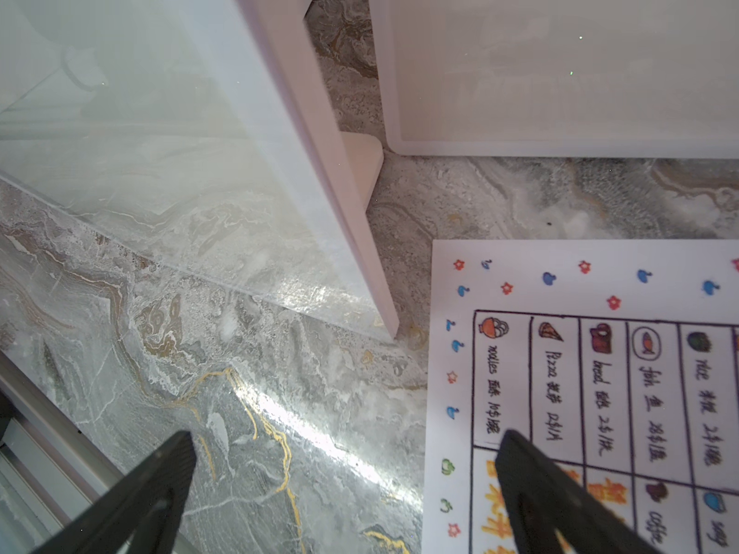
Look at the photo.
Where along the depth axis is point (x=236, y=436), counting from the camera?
8.4 in
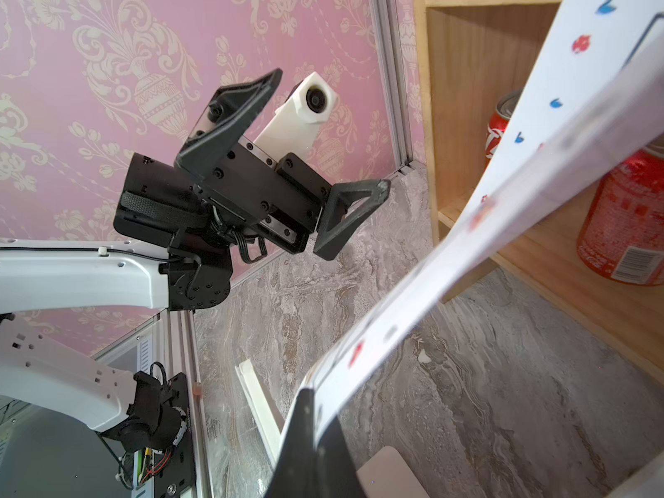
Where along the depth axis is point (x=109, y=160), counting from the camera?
19.8 in
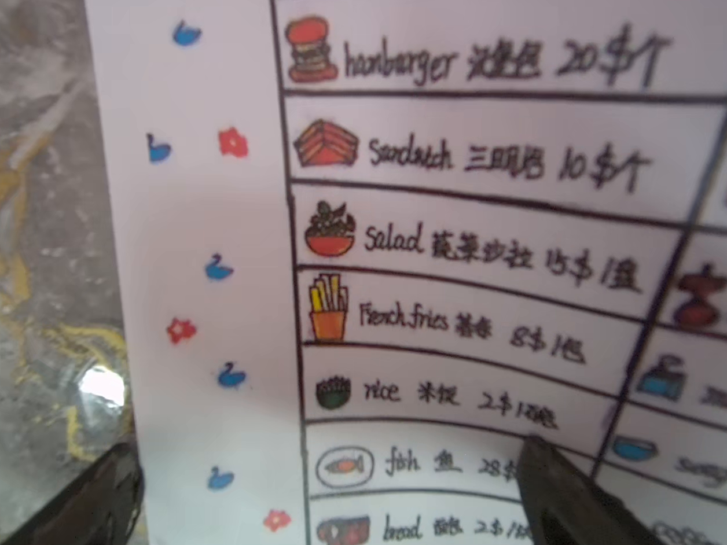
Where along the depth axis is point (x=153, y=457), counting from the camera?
3.7 in
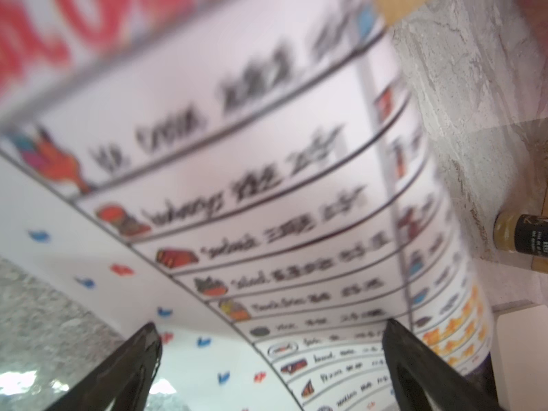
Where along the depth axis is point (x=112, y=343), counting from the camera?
3.7 in
